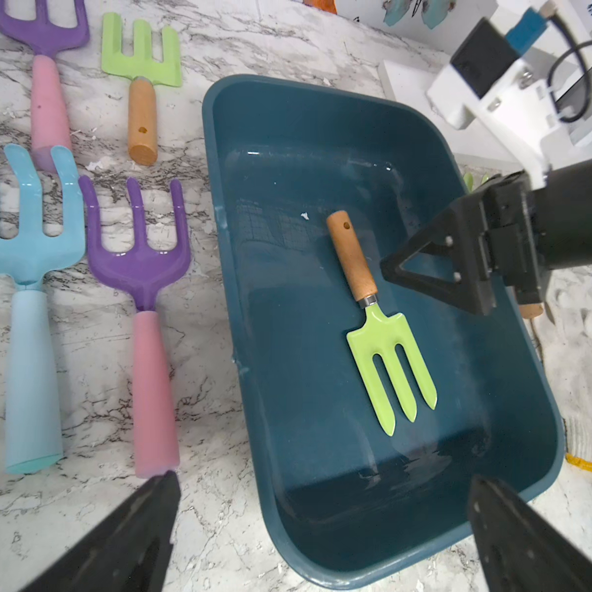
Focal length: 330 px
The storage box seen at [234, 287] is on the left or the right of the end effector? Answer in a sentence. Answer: Relative to the gripper, the storage box is on the left.
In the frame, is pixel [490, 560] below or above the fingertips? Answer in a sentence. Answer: In the frame, pixel [490, 560] is below the fingertips.
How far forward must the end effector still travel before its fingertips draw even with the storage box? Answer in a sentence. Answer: Moving straight along its axis, the tool tip reaches the level of the storage box after 13 centimetres.
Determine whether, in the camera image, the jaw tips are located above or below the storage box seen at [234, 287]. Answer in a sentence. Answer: The jaw tips appear below the storage box seen at [234, 287] in the camera image.
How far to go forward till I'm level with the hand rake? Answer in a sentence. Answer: Ignoring sideways offset, the hand rake is ahead of the fingertips along the gripper's pointing direction by 20 centimetres.
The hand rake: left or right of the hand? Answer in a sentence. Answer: The lateral correction needed for the hand rake is to the right.
